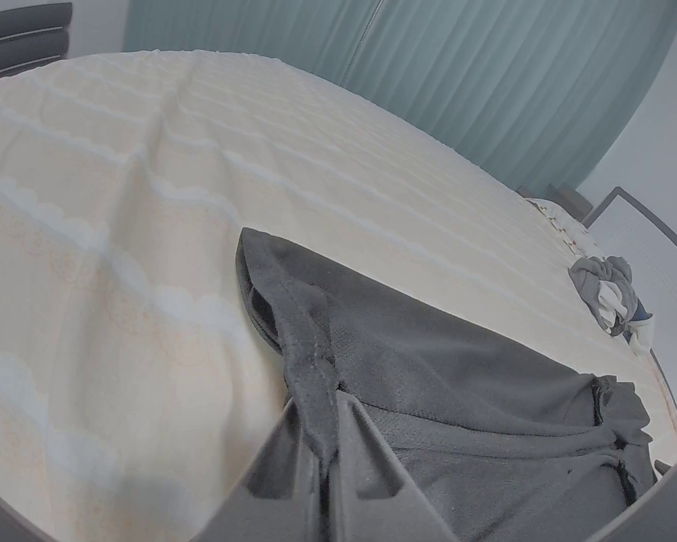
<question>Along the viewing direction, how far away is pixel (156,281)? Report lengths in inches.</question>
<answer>4.3 inches</answer>
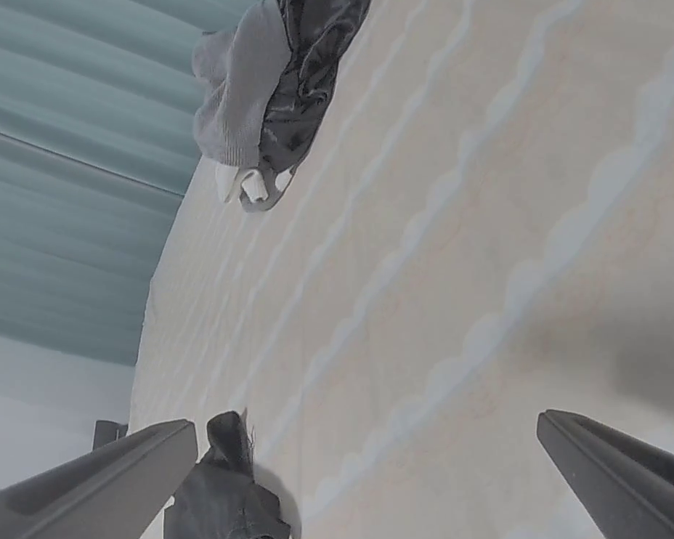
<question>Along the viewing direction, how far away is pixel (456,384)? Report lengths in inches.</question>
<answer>6.2 inches</answer>
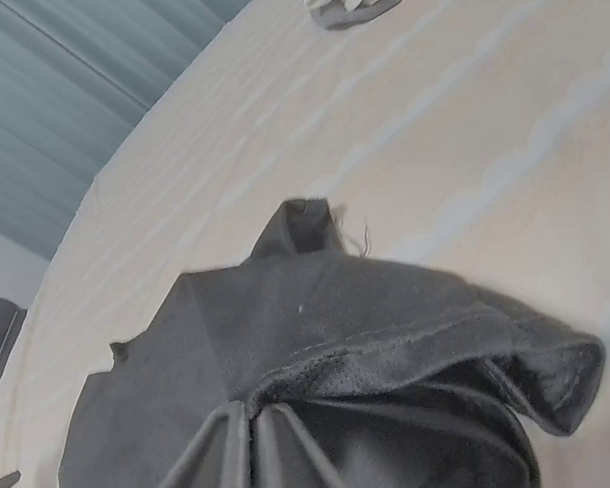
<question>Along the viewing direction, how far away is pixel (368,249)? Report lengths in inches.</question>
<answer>6.4 inches</answer>
